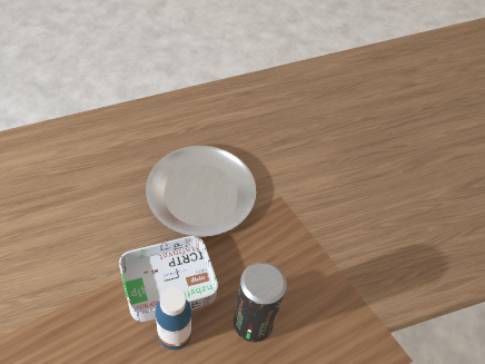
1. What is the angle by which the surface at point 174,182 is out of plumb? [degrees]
89°
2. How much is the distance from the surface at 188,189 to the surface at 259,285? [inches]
10.7 inches
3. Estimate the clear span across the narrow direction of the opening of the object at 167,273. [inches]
3.6 inches
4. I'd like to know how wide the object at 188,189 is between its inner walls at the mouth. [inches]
6.5 inches
